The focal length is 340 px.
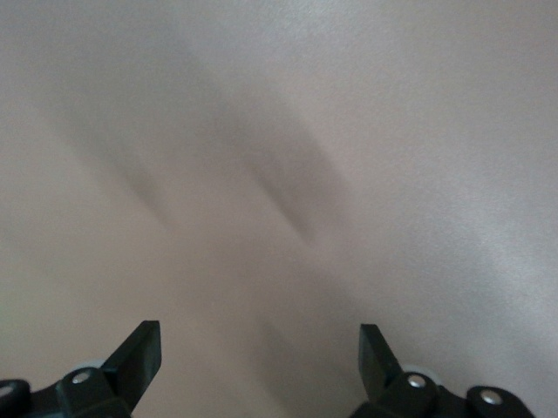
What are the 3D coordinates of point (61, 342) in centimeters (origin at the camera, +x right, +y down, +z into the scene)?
(-19.3, 11.4, 29.3)

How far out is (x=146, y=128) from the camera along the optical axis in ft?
0.740

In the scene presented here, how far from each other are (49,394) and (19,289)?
0.237 meters

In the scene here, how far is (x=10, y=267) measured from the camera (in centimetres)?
28.1

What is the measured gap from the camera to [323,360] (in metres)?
0.249

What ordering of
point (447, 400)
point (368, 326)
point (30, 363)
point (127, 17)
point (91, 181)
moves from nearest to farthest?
point (447, 400) < point (368, 326) < point (127, 17) < point (91, 181) < point (30, 363)

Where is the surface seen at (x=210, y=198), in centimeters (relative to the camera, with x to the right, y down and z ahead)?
(-4.9, -0.9, 23.1)

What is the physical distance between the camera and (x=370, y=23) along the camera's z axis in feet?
0.607

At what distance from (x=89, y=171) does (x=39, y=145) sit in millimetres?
42

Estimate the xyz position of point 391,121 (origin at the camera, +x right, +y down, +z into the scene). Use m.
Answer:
(0.064, -0.053, 0.196)

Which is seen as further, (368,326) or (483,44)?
(483,44)

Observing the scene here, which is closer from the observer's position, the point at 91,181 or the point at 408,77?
the point at 408,77

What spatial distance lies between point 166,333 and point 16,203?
15.6cm

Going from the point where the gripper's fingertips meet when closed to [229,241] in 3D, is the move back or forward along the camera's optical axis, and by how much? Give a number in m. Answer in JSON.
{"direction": "forward", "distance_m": 0.072}

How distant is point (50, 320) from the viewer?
0.289 m

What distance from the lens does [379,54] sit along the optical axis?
18.8cm

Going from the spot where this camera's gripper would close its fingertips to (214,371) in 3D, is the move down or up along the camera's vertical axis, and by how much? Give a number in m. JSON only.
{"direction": "down", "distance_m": 0.065}

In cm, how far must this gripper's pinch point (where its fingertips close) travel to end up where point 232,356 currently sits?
11.4

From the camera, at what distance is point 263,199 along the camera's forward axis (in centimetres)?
22.4

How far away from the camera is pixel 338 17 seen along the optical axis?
187 mm

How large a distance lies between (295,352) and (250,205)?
116mm

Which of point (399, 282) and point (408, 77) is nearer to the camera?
point (408, 77)

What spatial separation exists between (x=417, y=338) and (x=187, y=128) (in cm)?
21.0

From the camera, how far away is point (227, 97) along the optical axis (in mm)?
210

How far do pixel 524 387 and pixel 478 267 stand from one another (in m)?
0.094

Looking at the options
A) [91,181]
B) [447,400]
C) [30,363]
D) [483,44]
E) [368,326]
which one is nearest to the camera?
[447,400]

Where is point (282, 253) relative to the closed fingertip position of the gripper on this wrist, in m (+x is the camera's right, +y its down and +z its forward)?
(0.011, -0.034, 0.067)
